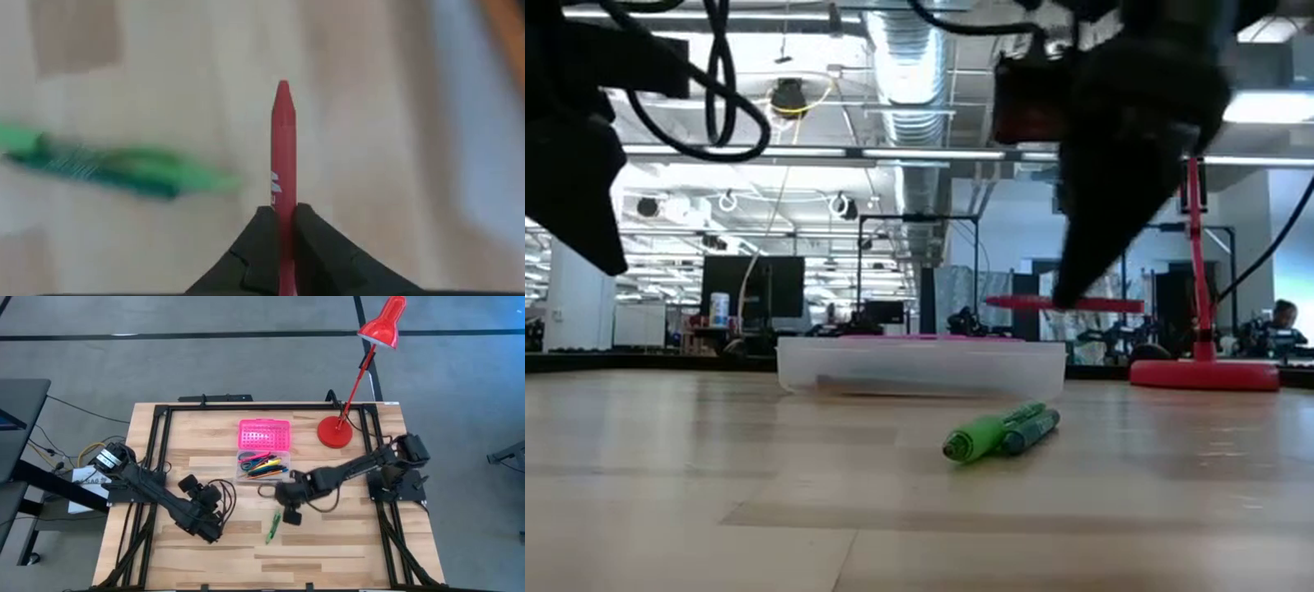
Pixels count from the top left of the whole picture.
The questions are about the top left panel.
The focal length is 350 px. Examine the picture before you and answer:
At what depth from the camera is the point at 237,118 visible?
6.72 inches

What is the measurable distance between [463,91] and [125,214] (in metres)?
0.17

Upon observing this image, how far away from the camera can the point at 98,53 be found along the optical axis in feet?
0.57

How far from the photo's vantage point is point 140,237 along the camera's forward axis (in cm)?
16.6

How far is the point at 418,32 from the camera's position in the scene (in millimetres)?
174

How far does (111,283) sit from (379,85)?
160 mm

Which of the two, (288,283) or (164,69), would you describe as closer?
(288,283)

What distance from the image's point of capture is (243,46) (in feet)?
0.57

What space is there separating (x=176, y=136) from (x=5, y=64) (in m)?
0.10

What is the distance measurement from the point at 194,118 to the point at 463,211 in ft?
0.44

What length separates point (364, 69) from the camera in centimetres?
17.3

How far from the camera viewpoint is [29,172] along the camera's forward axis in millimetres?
169

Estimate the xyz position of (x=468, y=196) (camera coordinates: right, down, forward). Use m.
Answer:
(0.096, 0.023, 0.167)

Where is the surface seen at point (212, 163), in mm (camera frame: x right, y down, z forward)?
(-24, 8, 169)

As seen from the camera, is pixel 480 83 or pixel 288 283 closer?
pixel 288 283

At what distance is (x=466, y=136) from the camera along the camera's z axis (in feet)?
0.55

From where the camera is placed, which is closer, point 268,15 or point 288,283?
point 288,283

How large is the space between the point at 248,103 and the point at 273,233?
9.8 cm

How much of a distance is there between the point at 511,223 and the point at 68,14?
237 millimetres

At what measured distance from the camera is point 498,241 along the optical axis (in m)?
0.17

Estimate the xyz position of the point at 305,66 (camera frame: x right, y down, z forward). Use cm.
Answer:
(2.1, -3.9, 17.3)
